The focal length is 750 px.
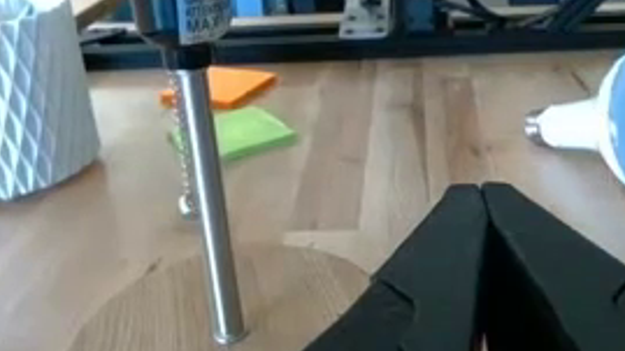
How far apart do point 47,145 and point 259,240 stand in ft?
0.582

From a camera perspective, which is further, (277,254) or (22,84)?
(22,84)

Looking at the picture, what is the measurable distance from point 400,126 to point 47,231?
25.8cm

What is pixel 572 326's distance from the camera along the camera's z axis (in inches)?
2.54

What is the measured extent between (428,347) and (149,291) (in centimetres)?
31.3

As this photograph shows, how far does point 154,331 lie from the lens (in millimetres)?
332

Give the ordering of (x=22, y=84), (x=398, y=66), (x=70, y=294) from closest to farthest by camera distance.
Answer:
(x=70, y=294), (x=22, y=84), (x=398, y=66)

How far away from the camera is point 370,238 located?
449 mm

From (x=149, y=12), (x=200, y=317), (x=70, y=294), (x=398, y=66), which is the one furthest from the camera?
(x=398, y=66)

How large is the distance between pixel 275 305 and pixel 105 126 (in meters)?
0.362

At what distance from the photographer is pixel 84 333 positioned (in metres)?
0.338

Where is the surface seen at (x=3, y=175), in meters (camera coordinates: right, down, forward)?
(-0.201, -0.002, 0.532)

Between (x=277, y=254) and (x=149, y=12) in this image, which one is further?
(x=277, y=254)

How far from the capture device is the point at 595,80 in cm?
63.6

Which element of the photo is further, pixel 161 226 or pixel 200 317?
pixel 161 226

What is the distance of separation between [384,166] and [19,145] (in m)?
0.243

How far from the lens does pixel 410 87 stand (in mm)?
667

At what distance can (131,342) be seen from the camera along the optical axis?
0.326 meters

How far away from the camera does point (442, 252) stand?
0.265 feet

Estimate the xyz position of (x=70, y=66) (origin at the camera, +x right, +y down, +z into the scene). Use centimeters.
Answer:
(-16.6, -7.8, 54.7)

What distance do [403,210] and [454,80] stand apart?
9.25 inches

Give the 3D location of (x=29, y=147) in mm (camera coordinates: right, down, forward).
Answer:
(-186, -20, 532)

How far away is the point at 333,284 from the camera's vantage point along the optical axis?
346 millimetres
